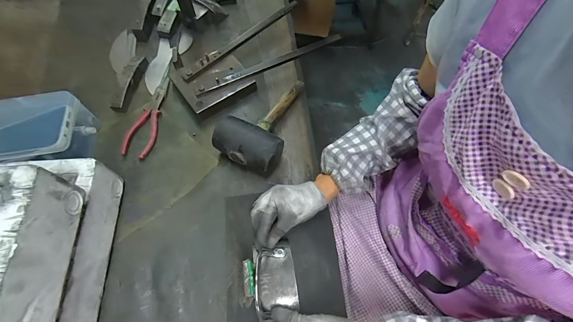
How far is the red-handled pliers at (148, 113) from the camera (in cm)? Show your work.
Edge pixels: (169, 81), (121, 153)
True size parallel to the image plane ≈ 17.4 cm
Size in pixels = √((169 − 121)² + (153 − 81)²) = 87 px
Focal length ≈ 270 px
Depth = focal length × true size / size in pixels = 270 × 17.4 / 87 = 54.0 cm
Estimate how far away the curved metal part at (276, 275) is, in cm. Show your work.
Edge pixels: (262, 248), (272, 321)
True size parallel to the image plane ≈ 11.0 cm
Size in pixels = √((272 − 262)² + (321 − 248)²) = 74 px
Depth = focal length × true size / size in pixels = 270 × 11.0 / 74 = 40.1 cm
